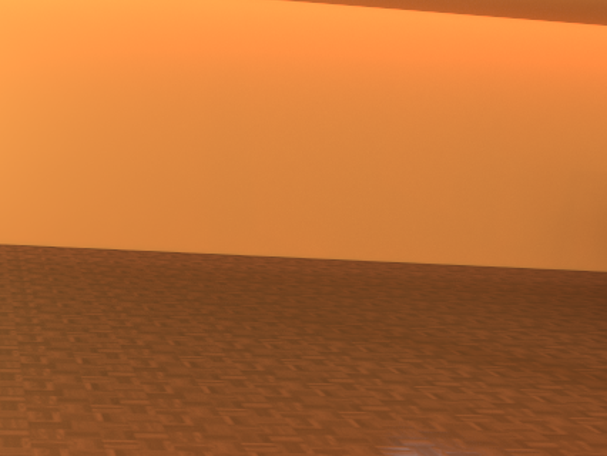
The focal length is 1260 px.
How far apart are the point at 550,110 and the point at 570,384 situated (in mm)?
4224

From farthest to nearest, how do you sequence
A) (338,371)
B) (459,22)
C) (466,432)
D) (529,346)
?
(459,22)
(529,346)
(338,371)
(466,432)

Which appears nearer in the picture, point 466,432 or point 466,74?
point 466,432

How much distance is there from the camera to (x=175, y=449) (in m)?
3.74

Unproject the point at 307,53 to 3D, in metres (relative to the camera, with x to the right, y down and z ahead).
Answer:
(0.02, -1.19, 8.62)

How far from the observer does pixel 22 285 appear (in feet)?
21.5

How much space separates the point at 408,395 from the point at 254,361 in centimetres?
70

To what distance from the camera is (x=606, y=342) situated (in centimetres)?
626

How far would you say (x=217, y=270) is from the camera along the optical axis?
25.6 feet

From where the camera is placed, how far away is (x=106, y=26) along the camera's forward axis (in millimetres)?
8267

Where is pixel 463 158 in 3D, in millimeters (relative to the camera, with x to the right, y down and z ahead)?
(1115, -489, 8980)

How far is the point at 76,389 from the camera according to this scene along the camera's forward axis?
4.37 meters

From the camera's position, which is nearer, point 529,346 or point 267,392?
point 267,392

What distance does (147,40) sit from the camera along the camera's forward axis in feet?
27.4

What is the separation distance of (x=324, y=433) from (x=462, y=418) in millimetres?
606

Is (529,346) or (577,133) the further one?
(577,133)

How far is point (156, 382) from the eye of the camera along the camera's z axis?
15.1ft

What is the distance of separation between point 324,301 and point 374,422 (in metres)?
2.59

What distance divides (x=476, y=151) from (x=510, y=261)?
0.82 m

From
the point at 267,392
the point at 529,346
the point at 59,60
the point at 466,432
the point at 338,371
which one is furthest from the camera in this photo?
the point at 59,60

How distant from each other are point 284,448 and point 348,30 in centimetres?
523

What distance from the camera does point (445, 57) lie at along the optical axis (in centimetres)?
887

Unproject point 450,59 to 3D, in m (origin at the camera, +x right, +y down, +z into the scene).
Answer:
(1.02, -1.18, 8.88)
